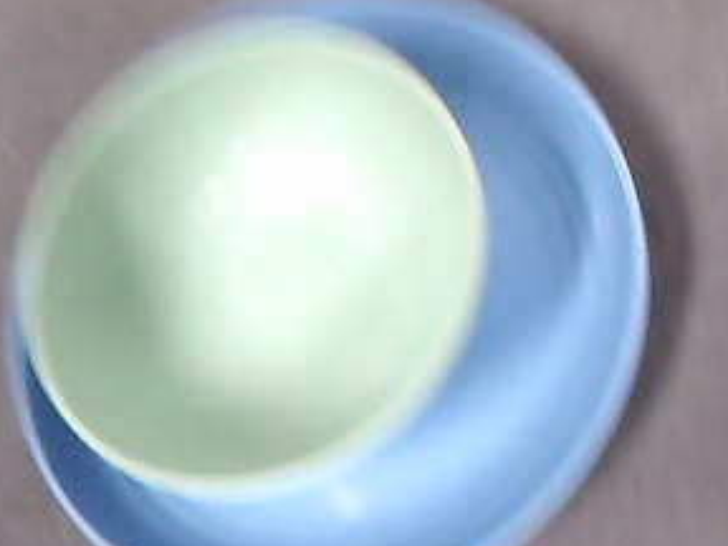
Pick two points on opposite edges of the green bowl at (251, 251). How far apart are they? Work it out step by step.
Physical size ≈ 13.4 cm
Edges: (34, 363), (466, 147)
Size in the image = √((466 − 34)² + (363 − 147)²) = 483 px
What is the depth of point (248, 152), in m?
0.355
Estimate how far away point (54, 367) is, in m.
0.321
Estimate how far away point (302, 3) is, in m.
0.397
